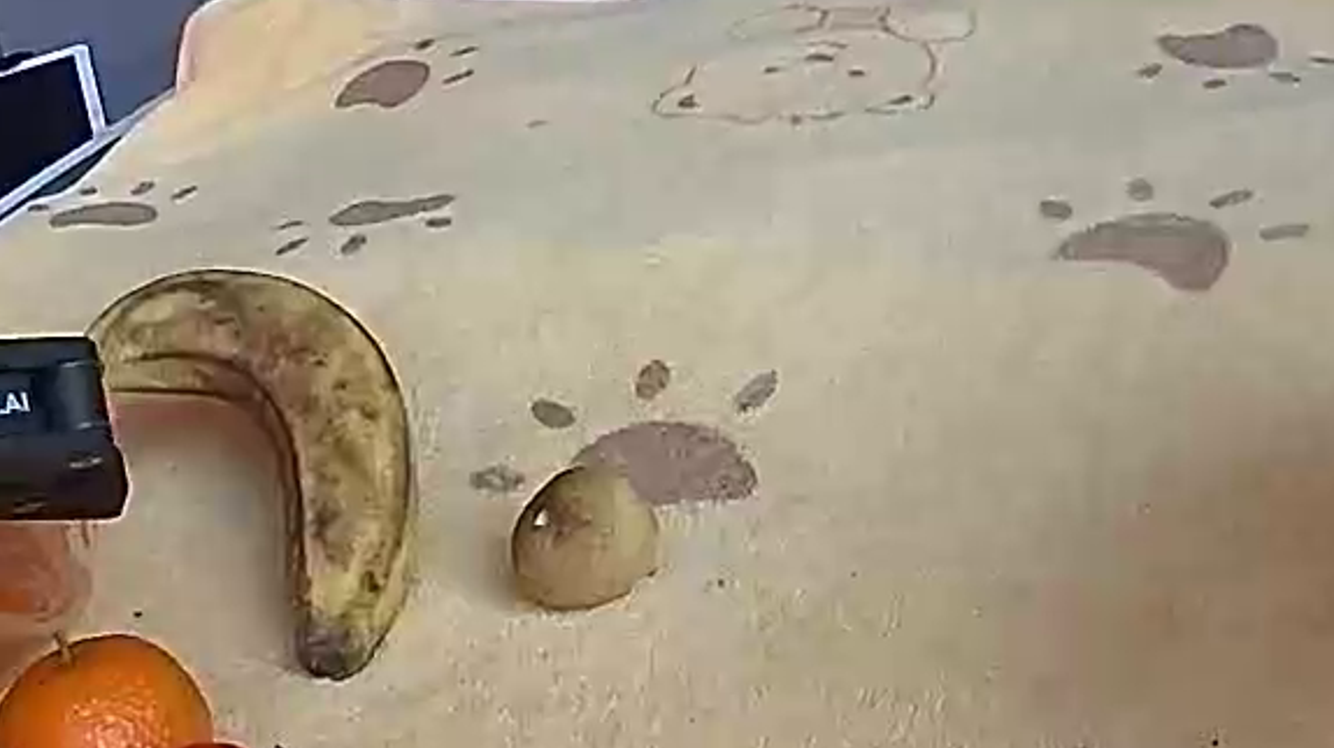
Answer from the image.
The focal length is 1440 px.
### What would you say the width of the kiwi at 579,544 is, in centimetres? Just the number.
2.7

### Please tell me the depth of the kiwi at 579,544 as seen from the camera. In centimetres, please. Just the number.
27.0

